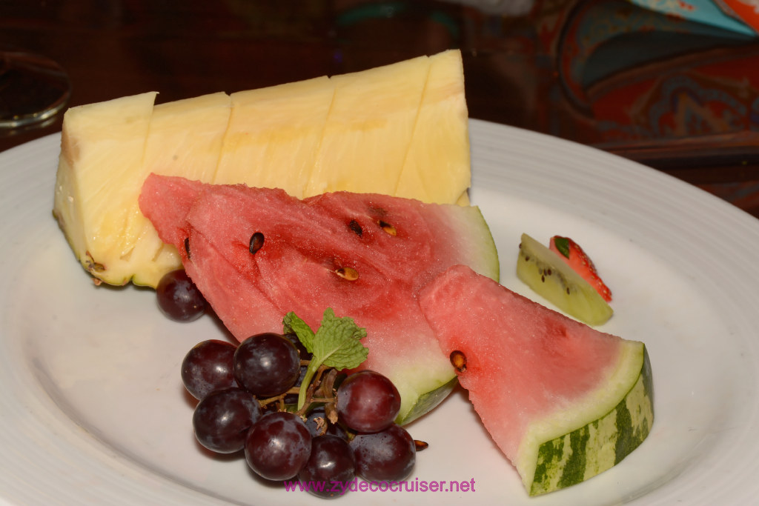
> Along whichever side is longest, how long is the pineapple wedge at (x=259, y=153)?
About 5.8 inches
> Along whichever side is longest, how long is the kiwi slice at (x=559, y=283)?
About 1.6 inches
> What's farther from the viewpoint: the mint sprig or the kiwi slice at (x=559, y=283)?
The kiwi slice
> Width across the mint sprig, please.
About 0.8 inches
